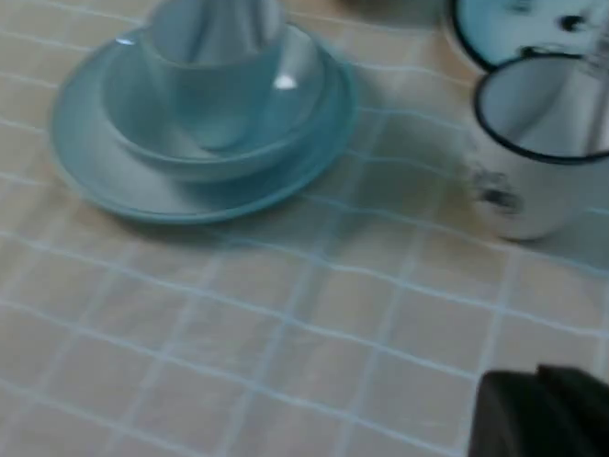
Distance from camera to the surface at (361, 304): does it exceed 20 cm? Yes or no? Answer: Yes
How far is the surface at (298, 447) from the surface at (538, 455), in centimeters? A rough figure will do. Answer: 28 cm
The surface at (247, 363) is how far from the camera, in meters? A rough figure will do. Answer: 0.40 m
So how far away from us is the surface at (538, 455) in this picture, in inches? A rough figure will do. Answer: 4 in
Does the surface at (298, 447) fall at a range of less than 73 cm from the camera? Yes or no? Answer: Yes
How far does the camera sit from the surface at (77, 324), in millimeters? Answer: 414 mm
